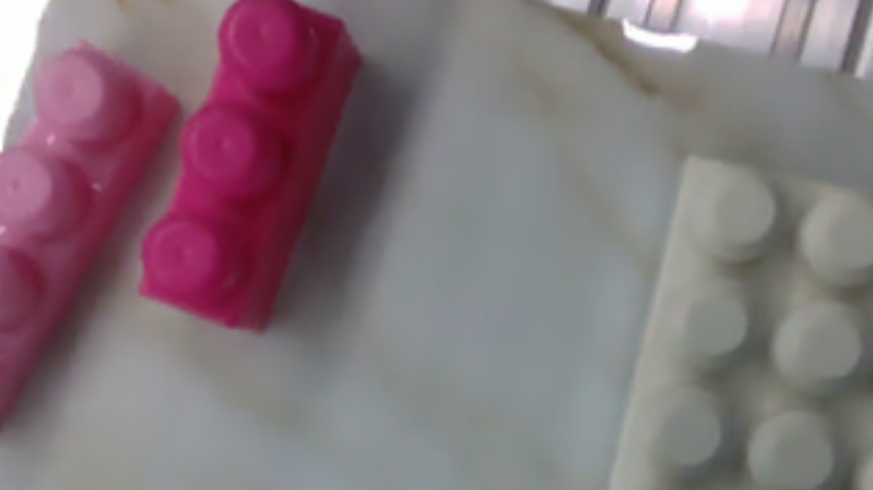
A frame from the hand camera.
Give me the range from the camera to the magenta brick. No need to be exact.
Around 13 in.
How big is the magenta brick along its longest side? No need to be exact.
Around 3 in.
